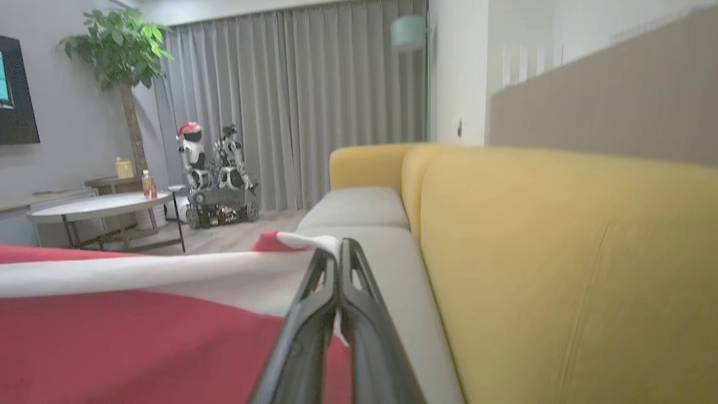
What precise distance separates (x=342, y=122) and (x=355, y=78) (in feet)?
1.493

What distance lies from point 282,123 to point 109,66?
63.02 inches

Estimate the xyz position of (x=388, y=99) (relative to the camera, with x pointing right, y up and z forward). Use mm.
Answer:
(295, 1052, 3460)

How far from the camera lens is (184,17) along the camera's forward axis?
3380mm

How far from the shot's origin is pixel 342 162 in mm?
2779

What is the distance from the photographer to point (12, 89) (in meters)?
2.009

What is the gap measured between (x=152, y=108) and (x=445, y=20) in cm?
306.0

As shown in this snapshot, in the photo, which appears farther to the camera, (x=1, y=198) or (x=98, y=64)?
(x=98, y=64)

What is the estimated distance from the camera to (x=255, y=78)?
3.506m

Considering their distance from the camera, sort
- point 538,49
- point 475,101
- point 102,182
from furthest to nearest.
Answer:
point 102,182, point 475,101, point 538,49

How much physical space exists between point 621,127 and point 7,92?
321.0 cm

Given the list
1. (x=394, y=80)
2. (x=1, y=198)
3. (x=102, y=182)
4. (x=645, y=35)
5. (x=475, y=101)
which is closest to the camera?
(x=645, y=35)

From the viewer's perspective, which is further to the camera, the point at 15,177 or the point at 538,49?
the point at 15,177

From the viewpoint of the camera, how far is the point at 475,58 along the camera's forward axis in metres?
1.668

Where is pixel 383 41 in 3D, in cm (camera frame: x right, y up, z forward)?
(24.0, 159.4, 337.7)

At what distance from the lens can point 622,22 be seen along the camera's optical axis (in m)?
0.992

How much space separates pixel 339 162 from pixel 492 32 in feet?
5.143

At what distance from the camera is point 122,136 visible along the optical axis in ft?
9.792

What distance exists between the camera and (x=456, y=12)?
2070mm

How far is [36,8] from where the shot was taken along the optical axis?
221.0 centimetres

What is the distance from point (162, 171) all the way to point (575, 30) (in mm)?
3758

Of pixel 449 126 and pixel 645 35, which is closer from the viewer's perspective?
pixel 645 35

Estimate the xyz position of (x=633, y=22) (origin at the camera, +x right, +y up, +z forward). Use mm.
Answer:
(757, 497, 949)
